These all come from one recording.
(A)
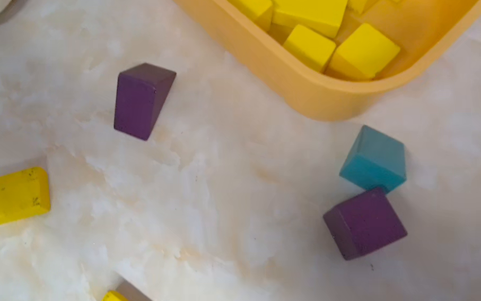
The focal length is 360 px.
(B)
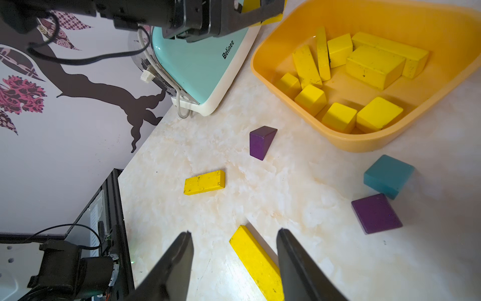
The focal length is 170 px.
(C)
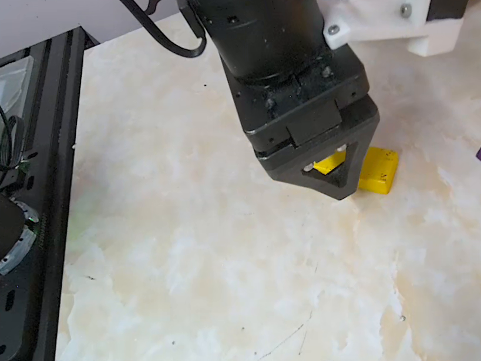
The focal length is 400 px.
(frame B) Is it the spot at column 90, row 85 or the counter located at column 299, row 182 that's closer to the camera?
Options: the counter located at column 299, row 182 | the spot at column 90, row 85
the counter located at column 299, row 182
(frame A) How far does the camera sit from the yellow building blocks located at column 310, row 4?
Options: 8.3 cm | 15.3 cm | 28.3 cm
28.3 cm
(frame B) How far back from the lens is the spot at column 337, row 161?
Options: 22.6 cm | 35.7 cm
22.6 cm
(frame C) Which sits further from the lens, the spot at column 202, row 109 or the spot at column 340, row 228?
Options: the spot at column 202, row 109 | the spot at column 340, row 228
the spot at column 202, row 109
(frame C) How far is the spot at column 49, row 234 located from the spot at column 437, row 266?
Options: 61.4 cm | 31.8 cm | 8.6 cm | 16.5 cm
31.8 cm
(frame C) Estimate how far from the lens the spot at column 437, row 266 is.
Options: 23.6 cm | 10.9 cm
23.6 cm
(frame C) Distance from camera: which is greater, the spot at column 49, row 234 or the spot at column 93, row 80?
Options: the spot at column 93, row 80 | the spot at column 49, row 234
the spot at column 93, row 80
